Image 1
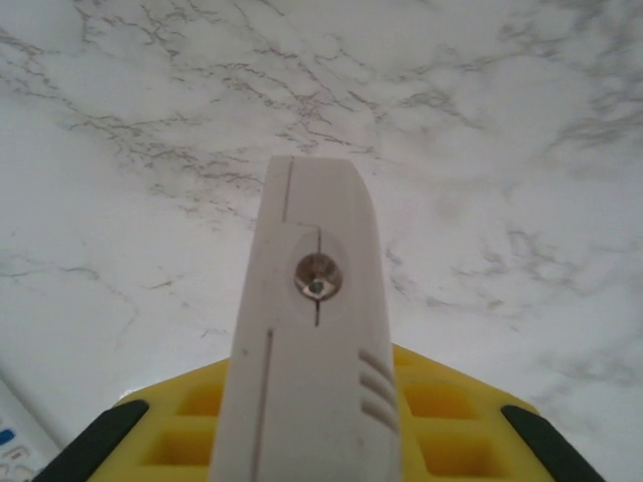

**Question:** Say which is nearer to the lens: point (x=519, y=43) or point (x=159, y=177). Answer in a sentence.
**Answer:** In this photo, of point (x=519, y=43) and point (x=159, y=177), the one closer to the camera is point (x=159, y=177).

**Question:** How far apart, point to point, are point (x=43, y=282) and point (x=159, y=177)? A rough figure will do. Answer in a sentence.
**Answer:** Point (x=159, y=177) lies at a distance from point (x=43, y=282) of about 8 centimeters.

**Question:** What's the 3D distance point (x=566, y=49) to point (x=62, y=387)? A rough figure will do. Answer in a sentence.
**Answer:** Point (x=566, y=49) and point (x=62, y=387) sit about 39 centimeters from each other.

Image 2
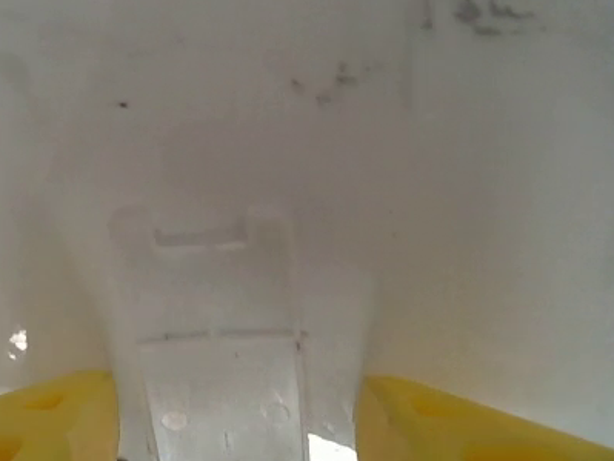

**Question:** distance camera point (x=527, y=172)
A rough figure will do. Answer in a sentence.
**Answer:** The depth of point (x=527, y=172) is 8 centimeters.

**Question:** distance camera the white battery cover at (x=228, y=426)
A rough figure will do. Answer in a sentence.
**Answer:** The range from the camera to the white battery cover at (x=228, y=426) is 10 centimeters.

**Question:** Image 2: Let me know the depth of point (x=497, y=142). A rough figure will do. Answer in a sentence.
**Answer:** From the lens, point (x=497, y=142) is about 8 centimeters away.

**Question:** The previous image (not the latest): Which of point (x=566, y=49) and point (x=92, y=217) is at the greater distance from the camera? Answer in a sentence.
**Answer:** Of point (x=566, y=49) and point (x=92, y=217), the one sitting further away is point (x=566, y=49).

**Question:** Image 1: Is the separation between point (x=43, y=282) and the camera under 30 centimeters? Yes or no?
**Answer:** Yes.

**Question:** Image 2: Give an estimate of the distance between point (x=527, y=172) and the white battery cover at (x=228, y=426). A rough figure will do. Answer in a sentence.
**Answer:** Measured in 3D, the distance from point (x=527, y=172) to the white battery cover at (x=228, y=426) is 6 centimeters.

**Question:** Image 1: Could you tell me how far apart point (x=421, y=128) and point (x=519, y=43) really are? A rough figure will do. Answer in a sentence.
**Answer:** The vector from point (x=421, y=128) to point (x=519, y=43) has a length of 9 centimeters.

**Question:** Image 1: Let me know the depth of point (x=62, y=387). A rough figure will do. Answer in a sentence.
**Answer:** The camera is separated from point (x=62, y=387) by 22 centimeters.

